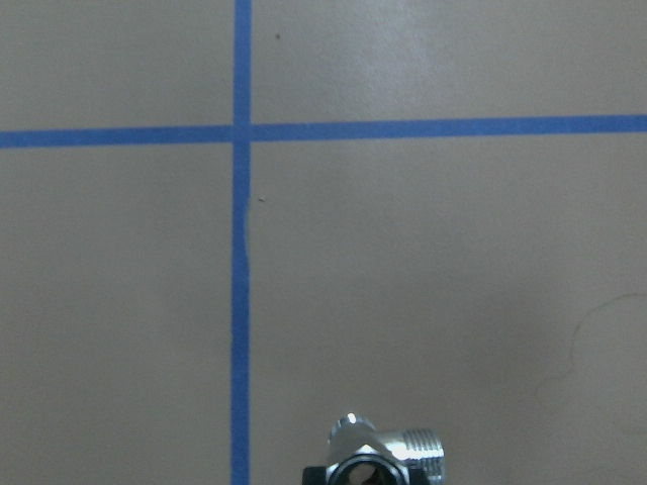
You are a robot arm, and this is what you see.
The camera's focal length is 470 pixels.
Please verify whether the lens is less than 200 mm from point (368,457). Yes.
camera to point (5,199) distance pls About 268 mm.
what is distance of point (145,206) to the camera About 264 mm.
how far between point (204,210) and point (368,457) About 162 mm.
